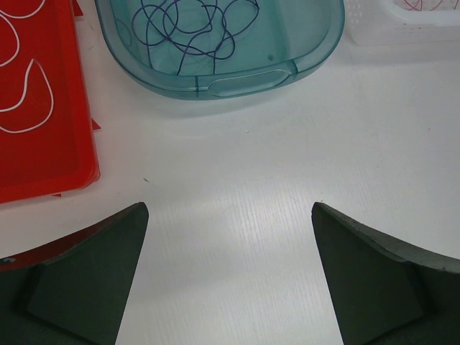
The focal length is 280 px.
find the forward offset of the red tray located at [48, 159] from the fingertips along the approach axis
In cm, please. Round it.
Around 13 cm to go.

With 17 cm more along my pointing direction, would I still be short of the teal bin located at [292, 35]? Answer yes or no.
yes

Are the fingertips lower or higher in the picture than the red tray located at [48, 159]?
In the picture, the fingertips appear lower than the red tray located at [48, 159].

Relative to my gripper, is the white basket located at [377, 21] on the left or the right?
Easy: right.

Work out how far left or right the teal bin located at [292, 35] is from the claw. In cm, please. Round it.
Just about 8 cm right.

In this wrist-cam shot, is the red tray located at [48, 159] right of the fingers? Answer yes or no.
no

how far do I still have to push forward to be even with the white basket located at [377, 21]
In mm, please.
It's 251 mm.

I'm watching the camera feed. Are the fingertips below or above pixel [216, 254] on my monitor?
The fingertips appear above pixel [216, 254] in the photo.

